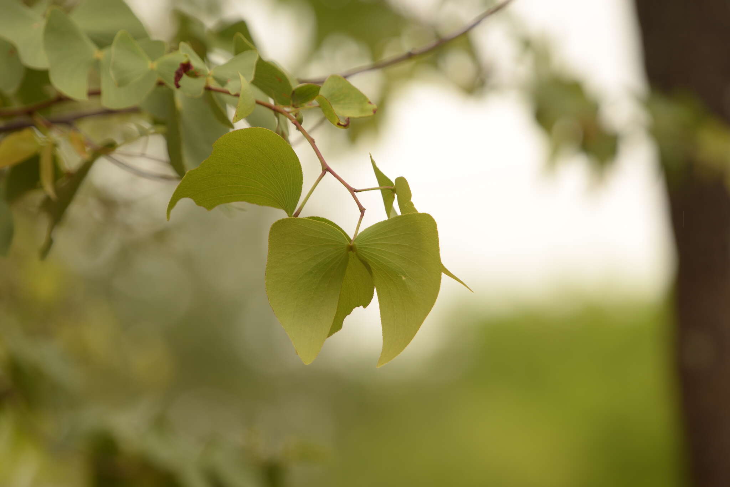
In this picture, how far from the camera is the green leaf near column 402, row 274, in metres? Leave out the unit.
0.393

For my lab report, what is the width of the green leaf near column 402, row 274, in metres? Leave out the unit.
0.032

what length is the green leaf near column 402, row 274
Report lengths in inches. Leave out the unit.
2.8

